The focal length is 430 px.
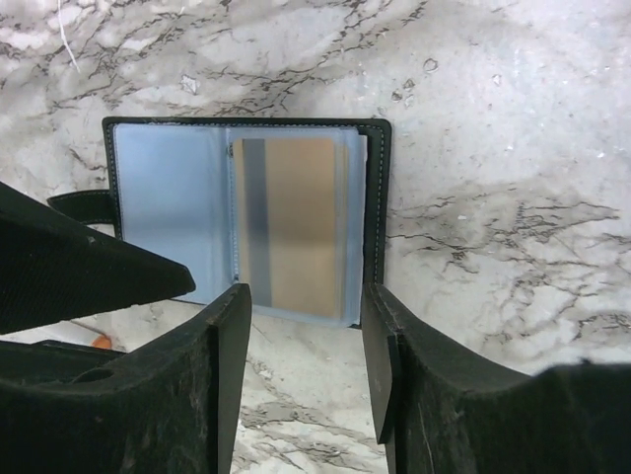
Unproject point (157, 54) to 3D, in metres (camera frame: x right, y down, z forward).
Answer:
(-0.083, -0.095, 0.225)

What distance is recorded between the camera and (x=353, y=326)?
0.727ft

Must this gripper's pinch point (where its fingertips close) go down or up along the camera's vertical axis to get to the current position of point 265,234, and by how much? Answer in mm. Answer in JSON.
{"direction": "up", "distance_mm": 21}

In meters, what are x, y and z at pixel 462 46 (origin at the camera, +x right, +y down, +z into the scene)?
(0.062, -0.080, 0.179)

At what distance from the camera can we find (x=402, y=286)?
0.697 feet

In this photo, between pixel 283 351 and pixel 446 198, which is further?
pixel 283 351

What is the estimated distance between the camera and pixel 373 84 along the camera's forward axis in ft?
0.636

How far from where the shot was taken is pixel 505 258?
0.635 feet

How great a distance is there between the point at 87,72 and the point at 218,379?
214 mm

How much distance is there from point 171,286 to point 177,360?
8.5 centimetres

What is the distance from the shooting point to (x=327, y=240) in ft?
0.663

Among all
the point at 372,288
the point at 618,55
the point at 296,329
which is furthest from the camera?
the point at 296,329

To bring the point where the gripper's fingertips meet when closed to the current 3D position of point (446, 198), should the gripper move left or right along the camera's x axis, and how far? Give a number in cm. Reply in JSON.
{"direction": "right", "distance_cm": 6.3}

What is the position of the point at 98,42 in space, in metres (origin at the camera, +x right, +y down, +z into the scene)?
(-0.118, -0.105, 0.234)

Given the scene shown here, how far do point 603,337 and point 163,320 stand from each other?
0.239 meters

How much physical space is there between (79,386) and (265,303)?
16.3 centimetres

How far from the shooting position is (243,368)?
0.134 meters

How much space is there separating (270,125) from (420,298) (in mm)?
112

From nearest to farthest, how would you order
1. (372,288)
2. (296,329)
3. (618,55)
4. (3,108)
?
(372,288) → (618,55) → (296,329) → (3,108)

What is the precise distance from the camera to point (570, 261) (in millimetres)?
185

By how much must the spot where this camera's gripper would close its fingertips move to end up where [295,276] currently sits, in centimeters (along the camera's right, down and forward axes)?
(-0.7, 0.0, 6.4)

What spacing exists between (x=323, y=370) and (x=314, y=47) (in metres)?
0.167

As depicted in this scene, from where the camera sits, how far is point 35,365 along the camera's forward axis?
105 millimetres

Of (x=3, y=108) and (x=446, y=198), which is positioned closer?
(x=446, y=198)

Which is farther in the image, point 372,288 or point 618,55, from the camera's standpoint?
point 618,55

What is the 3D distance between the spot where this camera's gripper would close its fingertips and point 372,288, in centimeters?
2.4

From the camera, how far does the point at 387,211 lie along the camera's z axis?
20.5cm
